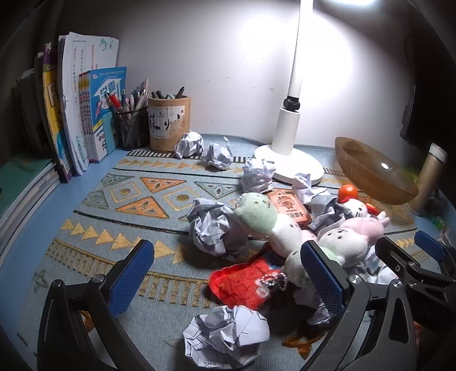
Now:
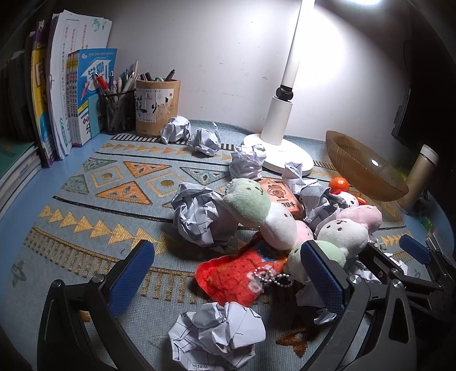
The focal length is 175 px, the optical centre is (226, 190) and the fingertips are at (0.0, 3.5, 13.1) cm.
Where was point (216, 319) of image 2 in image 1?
[225, 320]
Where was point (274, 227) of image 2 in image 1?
[280, 237]
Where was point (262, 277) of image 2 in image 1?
[269, 283]
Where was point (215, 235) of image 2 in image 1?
[227, 246]
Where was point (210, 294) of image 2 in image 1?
[222, 299]
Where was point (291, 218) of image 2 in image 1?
[297, 228]
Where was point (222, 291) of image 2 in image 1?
[233, 296]
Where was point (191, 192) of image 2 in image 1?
[205, 207]
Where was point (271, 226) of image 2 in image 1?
[277, 236]
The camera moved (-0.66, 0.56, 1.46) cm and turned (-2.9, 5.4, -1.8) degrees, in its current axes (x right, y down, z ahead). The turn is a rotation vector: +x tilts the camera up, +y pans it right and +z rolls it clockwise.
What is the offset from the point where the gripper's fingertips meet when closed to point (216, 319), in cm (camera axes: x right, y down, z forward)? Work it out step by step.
In image 1: (225, 320)
Lens distortion: too large to triangulate
Depth: about 8.0 cm
Right of the camera: about -0.5 cm
Down from the camera: about 7.4 cm
Offset = (right, down, depth) - fingertips = (-0.5, 7.4, 8.0) - (0.0, 3.5, 13.1) = (-0.5, 3.9, -5.1) cm
Is that point where the fingertips would close? no
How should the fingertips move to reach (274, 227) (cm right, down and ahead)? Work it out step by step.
In image 1: (280, 237)
Lens distortion: too large to triangulate
Depth: about 14.0 cm
Right of the camera: about 4.0 cm
Down from the camera: about 3.1 cm
Offset = (right, down, depth) - fingertips = (4.0, 3.1, 14.0) - (0.0, 3.5, 13.1) = (4.0, -0.4, 0.9) cm
Is that point where the fingertips would close? maybe
